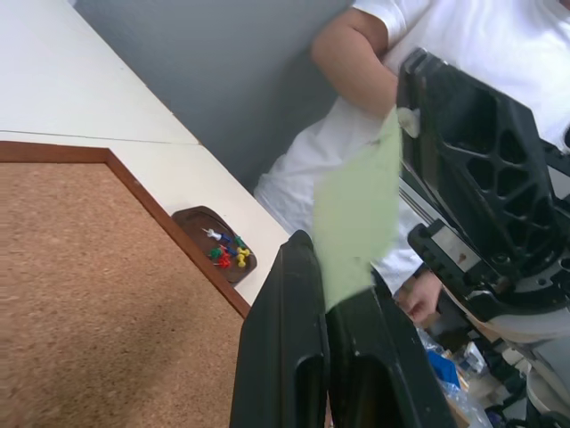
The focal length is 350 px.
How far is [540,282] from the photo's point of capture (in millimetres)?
112

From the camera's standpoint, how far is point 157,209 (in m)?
0.298

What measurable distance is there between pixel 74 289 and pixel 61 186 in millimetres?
87

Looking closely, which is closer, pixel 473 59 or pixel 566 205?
pixel 566 205

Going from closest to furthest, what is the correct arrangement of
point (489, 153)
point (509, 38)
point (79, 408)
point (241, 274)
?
1. point (489, 153)
2. point (79, 408)
3. point (241, 274)
4. point (509, 38)

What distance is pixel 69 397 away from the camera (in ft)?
0.477

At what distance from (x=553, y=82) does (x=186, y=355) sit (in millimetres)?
657

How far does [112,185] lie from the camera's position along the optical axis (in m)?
0.280

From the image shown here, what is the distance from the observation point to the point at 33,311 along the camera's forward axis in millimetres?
160

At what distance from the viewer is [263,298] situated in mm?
67

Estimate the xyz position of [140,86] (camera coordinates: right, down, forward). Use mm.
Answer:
(-241, -218, 583)

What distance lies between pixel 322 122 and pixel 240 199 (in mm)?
236

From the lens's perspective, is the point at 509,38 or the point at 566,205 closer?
the point at 566,205

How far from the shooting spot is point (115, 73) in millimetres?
526

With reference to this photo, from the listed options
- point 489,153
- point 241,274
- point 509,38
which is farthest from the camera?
point 509,38

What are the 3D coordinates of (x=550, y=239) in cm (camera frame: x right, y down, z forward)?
(7.3, 0.6, 9.4)

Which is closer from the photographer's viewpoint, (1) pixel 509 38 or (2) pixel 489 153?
(2) pixel 489 153

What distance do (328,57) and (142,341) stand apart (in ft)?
1.798

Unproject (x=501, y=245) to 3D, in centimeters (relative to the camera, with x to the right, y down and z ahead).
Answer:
(6.1, 0.8, 9.8)

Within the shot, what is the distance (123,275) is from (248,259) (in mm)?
159

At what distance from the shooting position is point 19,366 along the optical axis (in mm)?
140

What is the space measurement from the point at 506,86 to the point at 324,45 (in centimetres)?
29.9

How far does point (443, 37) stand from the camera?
1.879 feet
